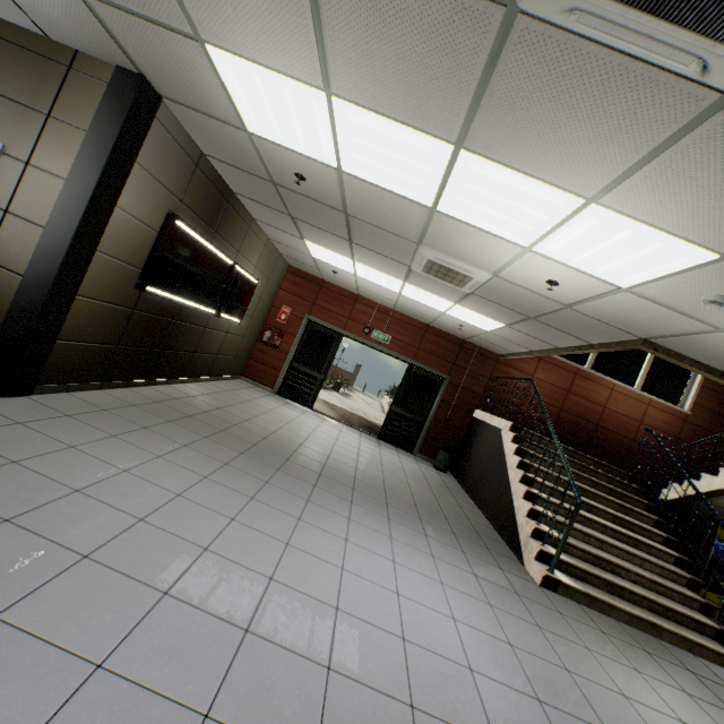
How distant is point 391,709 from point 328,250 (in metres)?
6.14

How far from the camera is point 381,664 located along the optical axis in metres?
2.19

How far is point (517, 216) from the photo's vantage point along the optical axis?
3062 mm

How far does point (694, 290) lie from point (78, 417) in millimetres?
5761

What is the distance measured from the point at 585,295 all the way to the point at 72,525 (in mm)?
4902

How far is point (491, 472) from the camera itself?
23.7 ft

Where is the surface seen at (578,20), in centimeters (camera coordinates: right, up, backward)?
(88, 138, -147)

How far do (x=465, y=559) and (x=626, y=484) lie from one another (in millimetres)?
4416

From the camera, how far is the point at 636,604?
469 cm

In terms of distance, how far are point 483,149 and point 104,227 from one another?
3.63 m

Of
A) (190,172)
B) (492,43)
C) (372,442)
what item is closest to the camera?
(492,43)

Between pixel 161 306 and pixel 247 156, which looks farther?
pixel 161 306

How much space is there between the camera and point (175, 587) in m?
2.10

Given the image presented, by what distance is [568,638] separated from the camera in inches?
136

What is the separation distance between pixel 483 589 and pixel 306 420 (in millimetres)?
5105

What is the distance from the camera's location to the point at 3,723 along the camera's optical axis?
48.8 inches

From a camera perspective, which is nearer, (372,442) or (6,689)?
(6,689)

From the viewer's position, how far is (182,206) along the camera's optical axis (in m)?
4.68

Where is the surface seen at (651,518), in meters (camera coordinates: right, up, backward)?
(4.89, -2.65, -6.12)

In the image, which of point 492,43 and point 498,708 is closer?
point 492,43

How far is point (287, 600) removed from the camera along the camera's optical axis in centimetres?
238

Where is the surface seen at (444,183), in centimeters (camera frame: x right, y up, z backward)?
(70, 151, -307)

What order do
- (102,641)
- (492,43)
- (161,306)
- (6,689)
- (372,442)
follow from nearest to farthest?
(6,689) → (102,641) → (492,43) → (161,306) → (372,442)
